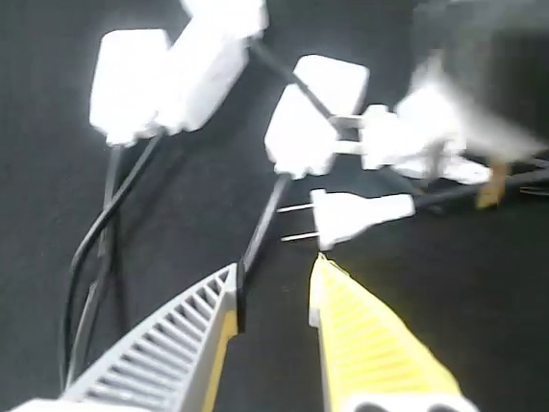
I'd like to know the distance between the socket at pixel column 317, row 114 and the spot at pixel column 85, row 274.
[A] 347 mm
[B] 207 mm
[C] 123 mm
[C] 123 mm
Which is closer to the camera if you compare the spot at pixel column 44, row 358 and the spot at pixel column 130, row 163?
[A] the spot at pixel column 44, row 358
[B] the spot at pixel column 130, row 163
[A] the spot at pixel column 44, row 358
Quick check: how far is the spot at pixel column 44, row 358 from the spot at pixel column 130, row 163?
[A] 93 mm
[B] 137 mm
[A] 93 mm
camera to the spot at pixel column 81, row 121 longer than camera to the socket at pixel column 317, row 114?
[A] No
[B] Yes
[B] Yes
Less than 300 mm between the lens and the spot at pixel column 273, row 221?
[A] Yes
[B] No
[A] Yes
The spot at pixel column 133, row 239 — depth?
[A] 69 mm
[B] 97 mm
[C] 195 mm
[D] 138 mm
[C] 195 mm
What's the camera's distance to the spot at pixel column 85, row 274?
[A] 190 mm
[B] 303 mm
[A] 190 mm
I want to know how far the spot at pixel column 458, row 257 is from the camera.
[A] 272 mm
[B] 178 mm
[B] 178 mm
